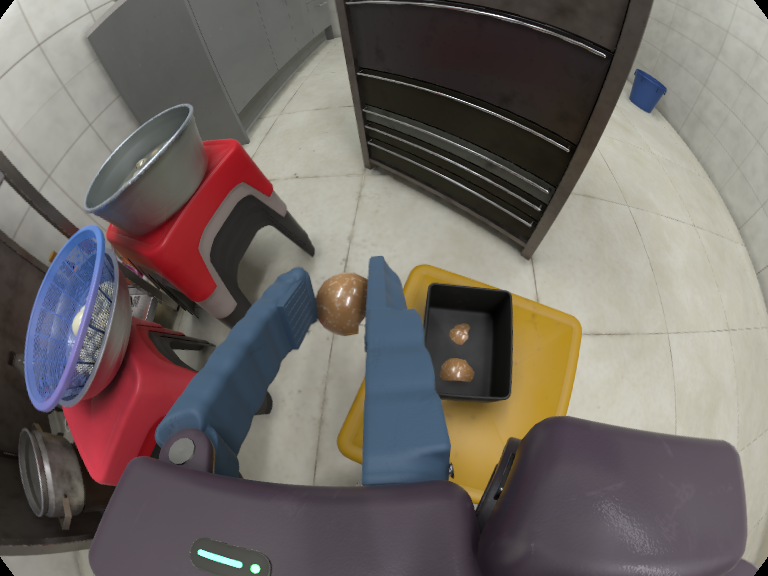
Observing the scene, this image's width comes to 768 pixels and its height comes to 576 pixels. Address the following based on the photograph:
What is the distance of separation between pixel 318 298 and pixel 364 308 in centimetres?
3.2

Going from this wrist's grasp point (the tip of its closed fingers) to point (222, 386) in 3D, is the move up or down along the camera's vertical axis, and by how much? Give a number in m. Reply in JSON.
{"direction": "down", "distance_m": 0.043}

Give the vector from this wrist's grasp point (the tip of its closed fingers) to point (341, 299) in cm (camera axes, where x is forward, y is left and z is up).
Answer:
(-1.6, 1.8, -1.2)

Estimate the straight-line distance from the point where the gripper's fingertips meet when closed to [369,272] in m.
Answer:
0.03

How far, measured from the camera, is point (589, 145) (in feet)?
1.15

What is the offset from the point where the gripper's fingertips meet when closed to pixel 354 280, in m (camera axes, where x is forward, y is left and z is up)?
(-0.007, 0.011, 0.000)

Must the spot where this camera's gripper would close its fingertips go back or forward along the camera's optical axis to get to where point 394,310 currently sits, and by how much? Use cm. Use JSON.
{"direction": "back", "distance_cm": 7.3}

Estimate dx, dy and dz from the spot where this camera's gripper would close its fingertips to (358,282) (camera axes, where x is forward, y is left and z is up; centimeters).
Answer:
(-0.8, 0.8, -0.1)

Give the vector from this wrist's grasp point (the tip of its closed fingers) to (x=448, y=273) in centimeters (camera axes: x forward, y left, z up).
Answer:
(20.7, -10.2, 1.6)

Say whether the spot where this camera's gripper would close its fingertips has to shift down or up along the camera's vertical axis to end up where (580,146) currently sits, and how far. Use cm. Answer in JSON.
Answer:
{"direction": "up", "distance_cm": 24.1}

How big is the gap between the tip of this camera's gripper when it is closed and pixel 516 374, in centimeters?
25.6

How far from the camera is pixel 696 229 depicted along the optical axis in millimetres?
693

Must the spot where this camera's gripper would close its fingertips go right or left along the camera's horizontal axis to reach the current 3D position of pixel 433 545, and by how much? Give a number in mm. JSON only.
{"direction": "right", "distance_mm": 17}

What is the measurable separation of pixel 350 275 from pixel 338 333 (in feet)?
0.13

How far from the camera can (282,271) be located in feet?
2.42

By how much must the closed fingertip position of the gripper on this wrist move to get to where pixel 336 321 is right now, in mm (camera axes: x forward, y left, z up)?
(-13, 22, -26)

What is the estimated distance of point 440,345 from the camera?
0.35m

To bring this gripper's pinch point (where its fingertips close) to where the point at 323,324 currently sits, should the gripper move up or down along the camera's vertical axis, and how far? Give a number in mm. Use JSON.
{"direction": "down", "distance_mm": 29}

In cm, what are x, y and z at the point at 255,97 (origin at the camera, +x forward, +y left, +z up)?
(109.5, 64.7, 95.9)

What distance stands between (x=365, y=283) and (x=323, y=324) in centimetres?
4.0
